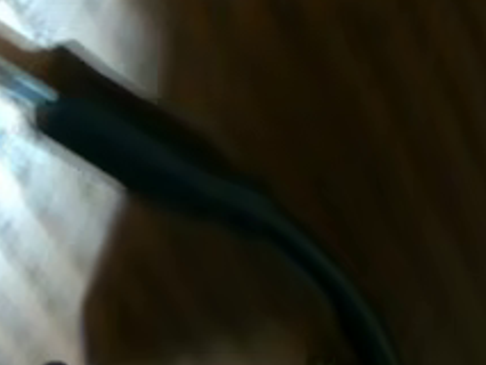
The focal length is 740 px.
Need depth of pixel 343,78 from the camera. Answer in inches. 3.3
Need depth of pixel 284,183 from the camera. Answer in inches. 3.5
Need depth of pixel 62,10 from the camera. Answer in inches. 3.2
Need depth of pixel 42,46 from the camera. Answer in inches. 3.2
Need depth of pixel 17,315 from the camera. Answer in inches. 3.9
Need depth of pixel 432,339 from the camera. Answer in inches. 4.0
